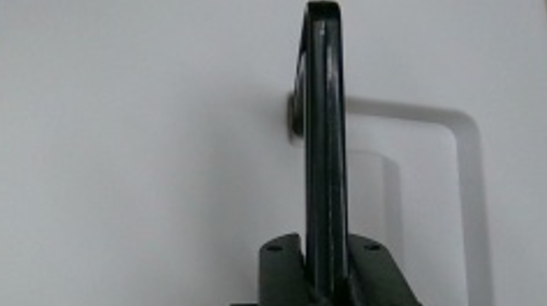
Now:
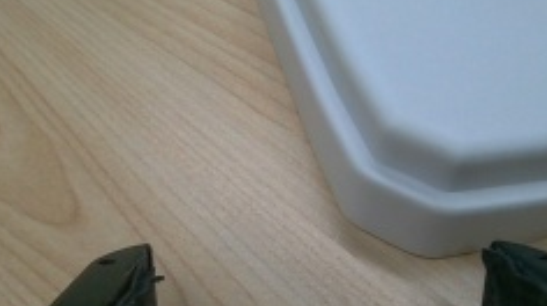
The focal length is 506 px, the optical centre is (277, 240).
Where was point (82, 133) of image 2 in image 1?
out of view
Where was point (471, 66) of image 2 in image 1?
out of view
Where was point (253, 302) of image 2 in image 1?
out of view
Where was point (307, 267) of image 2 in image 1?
out of view
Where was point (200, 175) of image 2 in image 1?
out of view
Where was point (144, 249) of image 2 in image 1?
on the gripper
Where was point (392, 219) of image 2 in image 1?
out of view
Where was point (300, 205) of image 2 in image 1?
out of view
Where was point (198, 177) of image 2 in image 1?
out of view
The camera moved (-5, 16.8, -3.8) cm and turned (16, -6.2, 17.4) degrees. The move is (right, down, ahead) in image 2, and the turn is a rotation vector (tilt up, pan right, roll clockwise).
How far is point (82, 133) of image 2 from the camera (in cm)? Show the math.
Same point in image 1: out of view, so can't triangulate
Depth ≈ 13.5 cm
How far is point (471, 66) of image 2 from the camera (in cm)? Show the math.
Same point in image 1: out of view, so can't triangulate
Depth ≈ 10.7 cm
